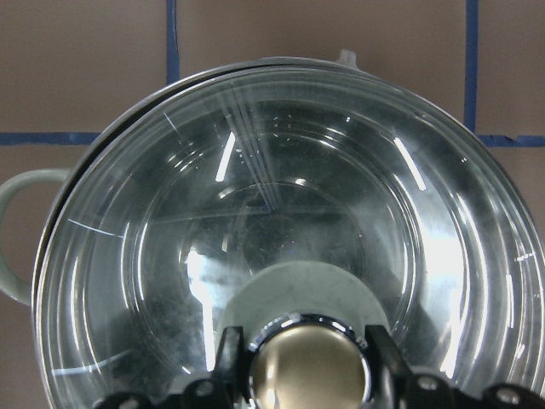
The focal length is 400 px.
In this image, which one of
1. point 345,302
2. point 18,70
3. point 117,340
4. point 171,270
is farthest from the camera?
point 18,70

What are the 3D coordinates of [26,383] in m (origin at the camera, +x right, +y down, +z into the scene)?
(-0.203, 0.147, 0.323)

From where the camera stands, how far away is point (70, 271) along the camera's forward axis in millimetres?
186

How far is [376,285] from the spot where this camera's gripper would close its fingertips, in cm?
10.2

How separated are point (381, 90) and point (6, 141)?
290 mm

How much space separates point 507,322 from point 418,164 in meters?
0.091

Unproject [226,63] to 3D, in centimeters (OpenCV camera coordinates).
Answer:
(-3.7, -11.2, 31.4)

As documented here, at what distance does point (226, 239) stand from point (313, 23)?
19.2cm

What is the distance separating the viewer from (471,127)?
0.325 metres

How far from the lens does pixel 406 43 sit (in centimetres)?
31.9

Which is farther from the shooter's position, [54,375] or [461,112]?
[461,112]

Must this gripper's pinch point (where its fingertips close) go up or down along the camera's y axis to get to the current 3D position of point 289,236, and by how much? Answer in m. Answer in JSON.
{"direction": "up", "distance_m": 0.038}

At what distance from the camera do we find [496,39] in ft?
1.056

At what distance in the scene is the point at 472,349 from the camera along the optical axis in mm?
210

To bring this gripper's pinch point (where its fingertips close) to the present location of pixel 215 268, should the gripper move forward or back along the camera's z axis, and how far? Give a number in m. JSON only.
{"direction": "forward", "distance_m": 0.078}

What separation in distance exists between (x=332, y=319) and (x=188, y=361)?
13.4 cm

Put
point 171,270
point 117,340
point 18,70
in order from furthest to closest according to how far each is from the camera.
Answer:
1. point 18,70
2. point 171,270
3. point 117,340

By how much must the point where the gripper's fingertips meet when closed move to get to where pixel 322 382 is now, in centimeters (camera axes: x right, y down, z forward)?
(0.4, 0.0, -3.1)

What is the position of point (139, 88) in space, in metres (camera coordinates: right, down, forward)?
(-0.106, -0.092, 0.312)

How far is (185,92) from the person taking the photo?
7.01 inches

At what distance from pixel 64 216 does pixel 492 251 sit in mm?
205

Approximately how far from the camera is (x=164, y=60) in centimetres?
31.2

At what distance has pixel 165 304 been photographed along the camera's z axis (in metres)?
0.233

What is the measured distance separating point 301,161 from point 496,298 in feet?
0.410

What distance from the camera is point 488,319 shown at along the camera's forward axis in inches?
8.03

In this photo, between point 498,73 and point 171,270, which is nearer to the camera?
point 171,270
